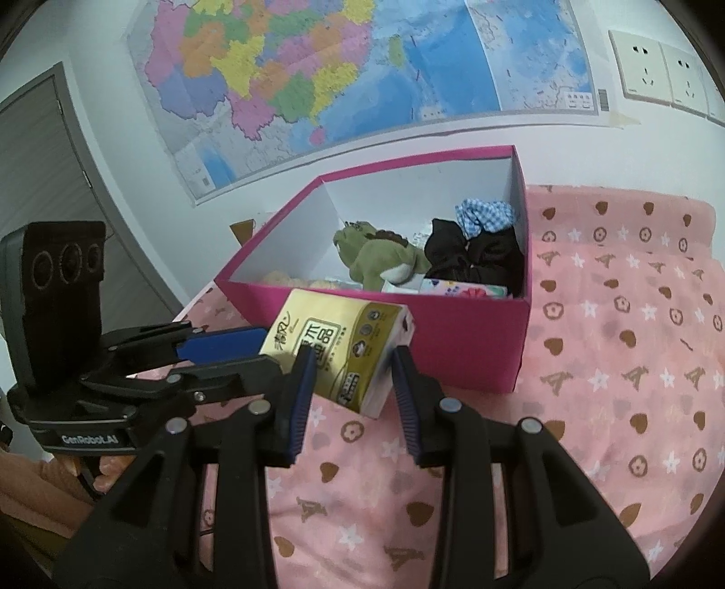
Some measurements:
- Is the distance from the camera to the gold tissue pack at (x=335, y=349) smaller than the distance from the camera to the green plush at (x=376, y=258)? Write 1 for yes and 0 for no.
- 1
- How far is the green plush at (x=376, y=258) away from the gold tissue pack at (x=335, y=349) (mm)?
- Roughly 166 millimeters.
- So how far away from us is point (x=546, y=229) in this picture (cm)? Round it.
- Roughly 30 centimeters.
